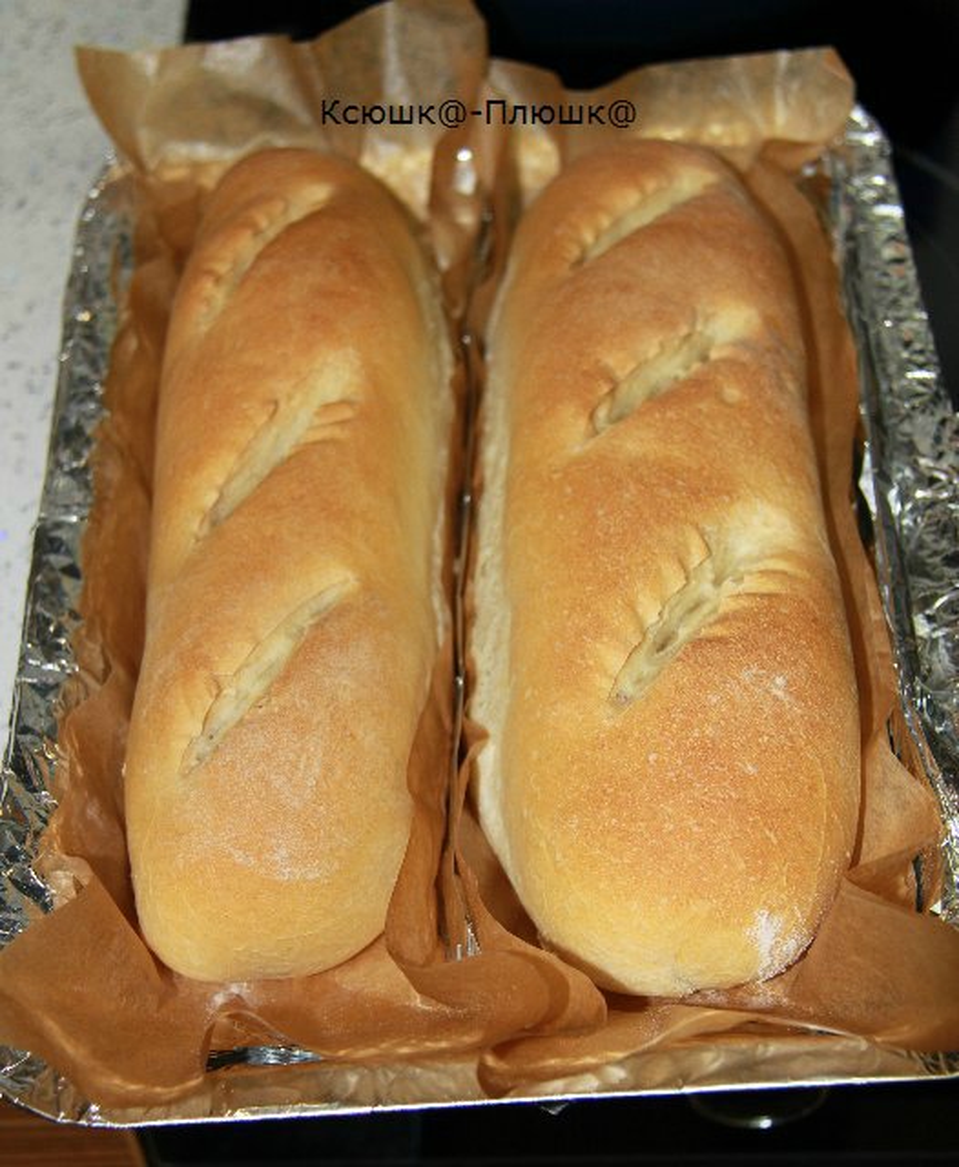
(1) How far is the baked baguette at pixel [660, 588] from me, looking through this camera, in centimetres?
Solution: 54.6 cm or so.
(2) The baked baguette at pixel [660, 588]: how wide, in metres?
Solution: Around 0.106 m, I'd say.
